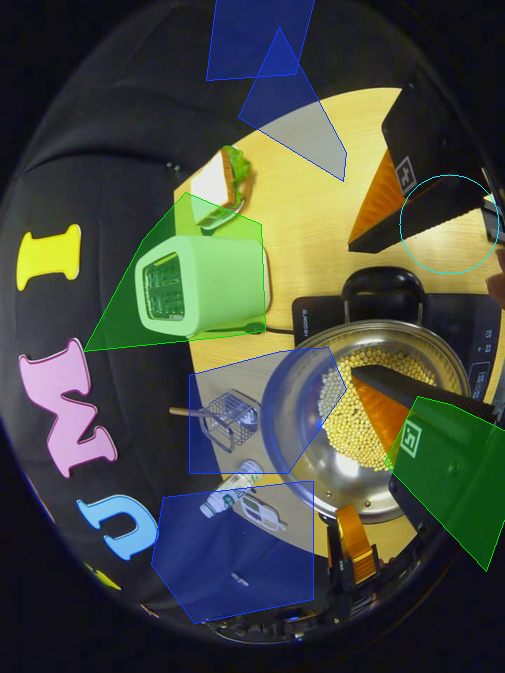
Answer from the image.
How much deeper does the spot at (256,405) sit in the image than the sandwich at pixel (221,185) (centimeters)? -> ~16.6cm
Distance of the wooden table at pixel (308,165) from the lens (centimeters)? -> ~23.6cm
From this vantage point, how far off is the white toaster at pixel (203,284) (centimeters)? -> ~23.4cm
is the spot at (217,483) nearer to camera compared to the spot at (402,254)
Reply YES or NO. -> NO
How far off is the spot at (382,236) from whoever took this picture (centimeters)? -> ~9.8cm
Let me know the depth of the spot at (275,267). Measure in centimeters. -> ~33.2cm
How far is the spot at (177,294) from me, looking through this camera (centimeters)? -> ~25.6cm
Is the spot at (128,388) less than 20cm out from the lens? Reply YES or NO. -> NO
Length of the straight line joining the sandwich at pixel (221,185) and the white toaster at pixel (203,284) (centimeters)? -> ~17.6cm
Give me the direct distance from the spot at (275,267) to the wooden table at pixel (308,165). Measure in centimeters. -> ~16.7cm
